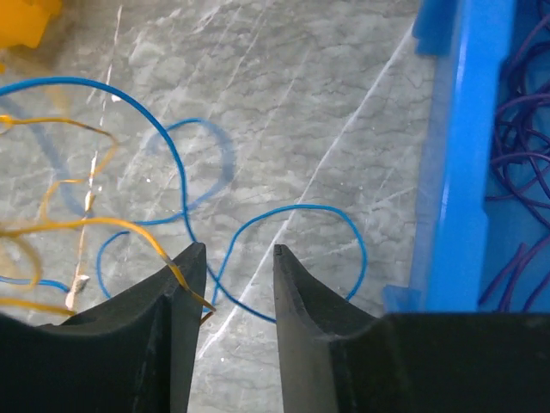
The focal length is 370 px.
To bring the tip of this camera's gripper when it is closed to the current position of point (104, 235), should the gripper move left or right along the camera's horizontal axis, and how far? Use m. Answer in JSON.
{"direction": "left", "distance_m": 0.098}

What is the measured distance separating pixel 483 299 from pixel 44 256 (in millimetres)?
271

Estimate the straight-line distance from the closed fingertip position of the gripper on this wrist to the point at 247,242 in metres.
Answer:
0.071

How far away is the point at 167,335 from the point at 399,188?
159 mm

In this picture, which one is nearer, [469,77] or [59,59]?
[469,77]

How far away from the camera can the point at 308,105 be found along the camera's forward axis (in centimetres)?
21.3

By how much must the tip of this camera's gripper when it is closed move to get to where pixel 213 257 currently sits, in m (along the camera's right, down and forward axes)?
(-0.022, 0.013, 0.075)

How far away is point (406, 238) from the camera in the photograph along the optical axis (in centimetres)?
20.1

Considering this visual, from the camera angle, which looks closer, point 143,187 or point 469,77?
point 469,77

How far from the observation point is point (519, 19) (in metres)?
0.187

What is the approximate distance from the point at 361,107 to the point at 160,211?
0.442 feet

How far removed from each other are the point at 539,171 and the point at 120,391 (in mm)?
197

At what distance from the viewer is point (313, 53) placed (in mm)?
213

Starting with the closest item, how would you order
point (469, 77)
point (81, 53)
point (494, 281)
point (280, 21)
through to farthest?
point (469, 77) < point (494, 281) < point (280, 21) < point (81, 53)

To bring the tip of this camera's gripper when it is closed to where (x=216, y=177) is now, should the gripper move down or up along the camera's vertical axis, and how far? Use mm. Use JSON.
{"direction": "up", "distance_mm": 35}

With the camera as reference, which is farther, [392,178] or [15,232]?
[15,232]

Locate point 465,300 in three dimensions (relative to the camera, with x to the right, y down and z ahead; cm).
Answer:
(4.8, 2.4, 9.7)

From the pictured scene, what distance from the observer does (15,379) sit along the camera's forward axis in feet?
0.106

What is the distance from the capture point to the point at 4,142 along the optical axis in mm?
259

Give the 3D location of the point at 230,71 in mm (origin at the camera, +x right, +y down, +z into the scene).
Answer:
(-27, -81, 223)

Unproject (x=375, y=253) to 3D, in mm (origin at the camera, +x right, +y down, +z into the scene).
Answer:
(53, 25, 204)

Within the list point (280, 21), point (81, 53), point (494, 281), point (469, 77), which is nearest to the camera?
point (469, 77)

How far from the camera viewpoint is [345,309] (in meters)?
0.082

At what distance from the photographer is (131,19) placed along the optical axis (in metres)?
0.238

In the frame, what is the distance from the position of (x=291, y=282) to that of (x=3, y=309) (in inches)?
10.31

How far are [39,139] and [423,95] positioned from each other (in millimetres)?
251

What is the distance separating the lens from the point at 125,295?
0.295 feet
